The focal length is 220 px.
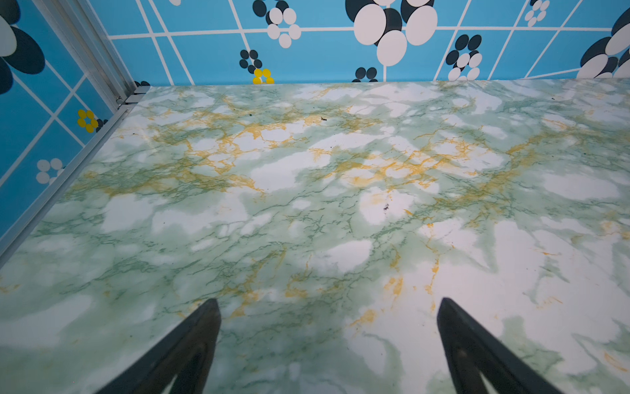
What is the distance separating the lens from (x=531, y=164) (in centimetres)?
25.4

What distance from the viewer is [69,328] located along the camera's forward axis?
166mm

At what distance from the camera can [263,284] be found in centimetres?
18.0

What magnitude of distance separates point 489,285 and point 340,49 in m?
0.383

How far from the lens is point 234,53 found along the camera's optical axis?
14.70 inches

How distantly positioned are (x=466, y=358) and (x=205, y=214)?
21.3cm

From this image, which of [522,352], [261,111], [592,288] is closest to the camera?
[522,352]

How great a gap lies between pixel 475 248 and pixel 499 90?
32.9 centimetres

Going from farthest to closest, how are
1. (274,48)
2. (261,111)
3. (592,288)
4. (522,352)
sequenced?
(274,48)
(261,111)
(592,288)
(522,352)

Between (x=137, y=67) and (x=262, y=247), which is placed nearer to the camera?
(x=262, y=247)

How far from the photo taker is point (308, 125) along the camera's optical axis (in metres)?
0.302

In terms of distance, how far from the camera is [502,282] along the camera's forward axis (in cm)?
17.5

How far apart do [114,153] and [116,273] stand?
0.153 m

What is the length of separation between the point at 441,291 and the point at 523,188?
0.536ft

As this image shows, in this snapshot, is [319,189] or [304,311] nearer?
[304,311]

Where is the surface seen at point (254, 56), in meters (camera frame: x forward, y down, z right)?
(0.379, -0.228, -0.103)

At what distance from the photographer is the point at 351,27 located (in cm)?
35.5

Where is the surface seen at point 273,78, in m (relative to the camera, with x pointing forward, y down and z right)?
(0.406, -0.207, -0.075)

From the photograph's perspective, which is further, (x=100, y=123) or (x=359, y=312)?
(x=100, y=123)

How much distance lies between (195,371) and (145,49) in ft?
1.497

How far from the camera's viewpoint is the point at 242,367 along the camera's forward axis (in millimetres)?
151

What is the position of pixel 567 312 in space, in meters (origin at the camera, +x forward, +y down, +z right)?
(0.161, 0.081, 0.189)

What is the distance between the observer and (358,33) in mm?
362
